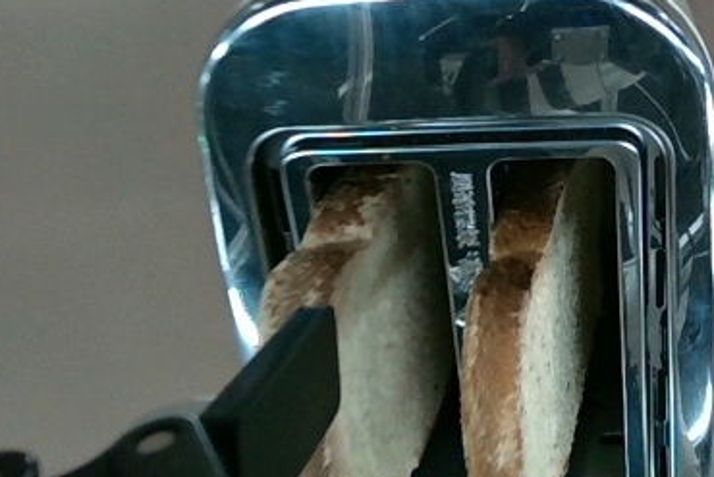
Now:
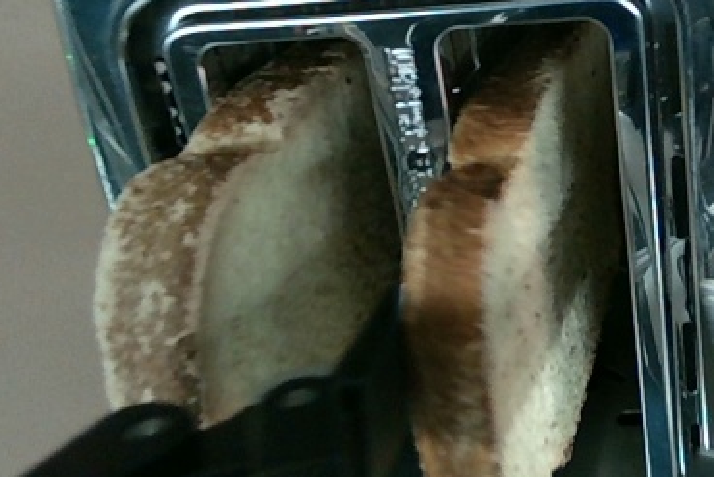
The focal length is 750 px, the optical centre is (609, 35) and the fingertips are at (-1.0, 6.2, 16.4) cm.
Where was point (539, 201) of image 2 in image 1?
[555, 283]
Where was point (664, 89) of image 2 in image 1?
[653, 203]
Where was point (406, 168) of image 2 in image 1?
[458, 257]
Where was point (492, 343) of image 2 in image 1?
[522, 392]
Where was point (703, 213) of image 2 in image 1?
[678, 291]
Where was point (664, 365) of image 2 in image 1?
[643, 401]
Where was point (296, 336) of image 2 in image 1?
[374, 383]
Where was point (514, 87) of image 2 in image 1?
[538, 196]
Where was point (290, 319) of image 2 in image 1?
[371, 370]
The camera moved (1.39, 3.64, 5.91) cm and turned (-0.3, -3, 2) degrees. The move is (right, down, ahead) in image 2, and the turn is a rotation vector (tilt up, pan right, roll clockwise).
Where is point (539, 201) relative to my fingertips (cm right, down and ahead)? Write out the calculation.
Same point in image 1: (555, 283)
Lens distortion: small
Corrected for the turn = (555, 283) rotated by (0.3, 3, -2) degrees = (603, 279)
Parallax in y = 279 - 201 = 78 px
Pixels from centre = 279 - 35 = 244 px
Depth = (focal length × move down - pixels from centre × move ahead) / parallax = (750 × 3.64 - 244 × 5.91) / 78 = (2730 - 1442.04) / 78 = 1287.96 / 78 = 16.5 cm
Right of the camera = (x - centre x) × depth / focal length = (539 - 609) × 16.5 / 750 = -1.5 cm
Down from the camera = (y - centre y) × depth / focal length = (201 - 35) × 16.5 / 750 = 3.7 cm
Offset = (right, down, depth) - fingertips = (-1.5, 3.7, 16.5) - (-1.0, 6.2, 16.4) = (-0.5, -2.5, 0.1) cm
Between the fingers? no
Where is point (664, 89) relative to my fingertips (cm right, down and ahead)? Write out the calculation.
Same point in image 1: (653, 203)
Lens distortion: small
Corrected for the turn = (653, 203) rotated by (0.3, 3, -2) degrees = (698, 197)
Parallax in y = 197 - 89 = 108 px
Pixels from centre = 197 - 35 = 162 px
Depth = (focal length × move down - pixels from centre × move ahead) / parallax = (750 × 3.64 - 162 × 5.91) / 108 = (2730 - 957.42) / 108 = 1772.58 / 108 = 16.4 cm
Right of the camera = (x - centre x) × depth / focal length = (664 - 609) × 16.4 / 750 = 1.2 cm
Down from the camera = (y - centre y) × depth / focal length = (89 - 35) × 16.4 / 750 = 1.2 cm
Offset = (right, down, depth) - fingertips = (1.2, 1.2, 16.4) - (-1.0, 6.2, 16.4) = (2.2, -5.0, 0.0) cm
Between the fingers? no
